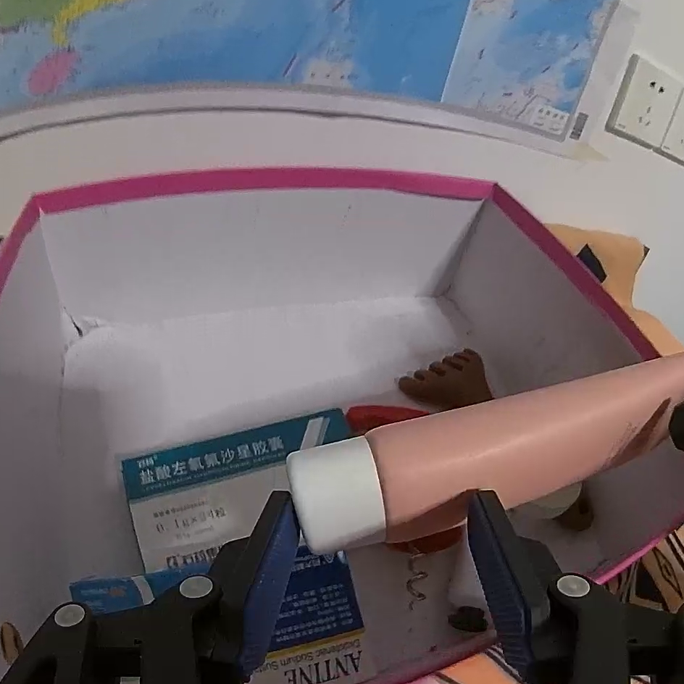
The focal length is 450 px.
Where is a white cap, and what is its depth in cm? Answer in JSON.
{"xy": [336, 490], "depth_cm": 11.1}
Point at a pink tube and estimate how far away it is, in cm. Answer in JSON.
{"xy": [392, 484], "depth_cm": 11.4}
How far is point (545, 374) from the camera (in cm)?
26.6
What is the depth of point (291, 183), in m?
0.230
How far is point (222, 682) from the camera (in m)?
0.063
